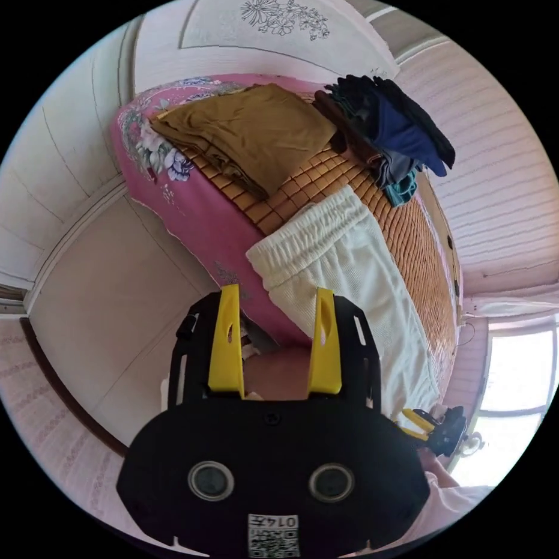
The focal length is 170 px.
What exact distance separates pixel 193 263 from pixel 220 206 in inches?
22.19

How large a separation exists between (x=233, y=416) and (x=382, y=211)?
57.8 centimetres

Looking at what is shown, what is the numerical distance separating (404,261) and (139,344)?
3.540 ft

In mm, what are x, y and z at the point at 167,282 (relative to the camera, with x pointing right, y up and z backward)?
(-494, -10, -651)

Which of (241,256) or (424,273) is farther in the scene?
(424,273)

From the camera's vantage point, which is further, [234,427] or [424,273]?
[424,273]

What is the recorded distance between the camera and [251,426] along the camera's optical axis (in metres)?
0.041

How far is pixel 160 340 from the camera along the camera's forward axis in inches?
23.60

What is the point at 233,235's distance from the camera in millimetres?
257

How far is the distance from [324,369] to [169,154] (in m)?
0.371

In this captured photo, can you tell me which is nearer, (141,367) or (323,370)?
(323,370)

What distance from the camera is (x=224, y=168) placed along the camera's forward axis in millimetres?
214

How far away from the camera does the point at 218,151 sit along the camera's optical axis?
8.02 inches

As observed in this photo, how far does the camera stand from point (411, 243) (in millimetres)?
517

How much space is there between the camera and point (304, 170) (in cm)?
31.4

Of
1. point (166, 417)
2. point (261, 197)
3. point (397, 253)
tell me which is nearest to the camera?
point (166, 417)

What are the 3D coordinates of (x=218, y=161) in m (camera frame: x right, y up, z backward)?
(-0.093, 0.181, -0.211)

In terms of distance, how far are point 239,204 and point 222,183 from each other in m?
0.047

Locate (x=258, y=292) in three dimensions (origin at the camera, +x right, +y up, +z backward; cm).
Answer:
(-3.9, -2.3, -30.9)

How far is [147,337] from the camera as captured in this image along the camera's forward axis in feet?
1.885

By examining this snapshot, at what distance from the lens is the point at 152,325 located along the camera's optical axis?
59.5 cm

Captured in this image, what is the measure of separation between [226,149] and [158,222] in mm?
673

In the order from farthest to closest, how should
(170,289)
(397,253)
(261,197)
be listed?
(170,289), (397,253), (261,197)
